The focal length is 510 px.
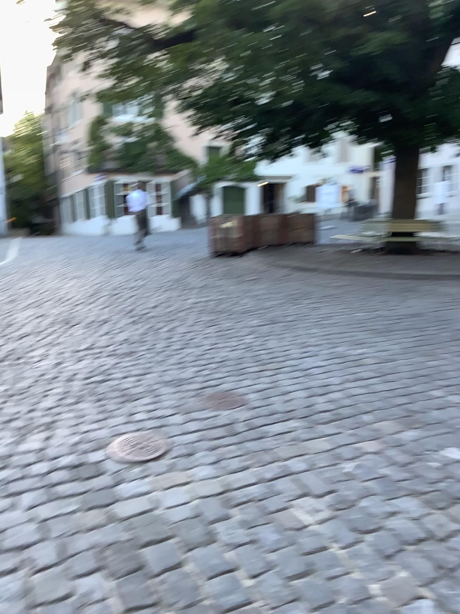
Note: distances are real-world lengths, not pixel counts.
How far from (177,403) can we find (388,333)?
246 centimetres

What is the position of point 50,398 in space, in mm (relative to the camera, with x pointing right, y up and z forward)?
(-1201, -657, 3432)

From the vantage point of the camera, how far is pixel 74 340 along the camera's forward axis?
4840mm

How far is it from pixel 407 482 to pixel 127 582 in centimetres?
132

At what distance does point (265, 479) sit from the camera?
2387mm

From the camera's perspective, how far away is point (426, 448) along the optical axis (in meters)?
2.64

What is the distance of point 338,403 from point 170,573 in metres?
1.76

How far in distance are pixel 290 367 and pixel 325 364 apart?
290 millimetres

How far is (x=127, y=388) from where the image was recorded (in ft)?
11.8

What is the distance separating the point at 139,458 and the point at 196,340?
2.26 metres

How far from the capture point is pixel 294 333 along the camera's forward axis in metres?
4.94

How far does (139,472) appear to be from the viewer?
8.07 ft

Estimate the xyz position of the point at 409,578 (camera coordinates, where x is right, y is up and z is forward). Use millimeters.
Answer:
(620, -953, 1753)

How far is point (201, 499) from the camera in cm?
224

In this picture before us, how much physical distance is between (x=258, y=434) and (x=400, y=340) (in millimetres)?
2314

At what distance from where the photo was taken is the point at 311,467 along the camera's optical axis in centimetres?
248

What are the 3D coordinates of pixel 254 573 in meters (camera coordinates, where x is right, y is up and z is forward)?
(0.09, -0.95, 1.78)

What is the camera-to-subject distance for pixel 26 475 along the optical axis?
245cm
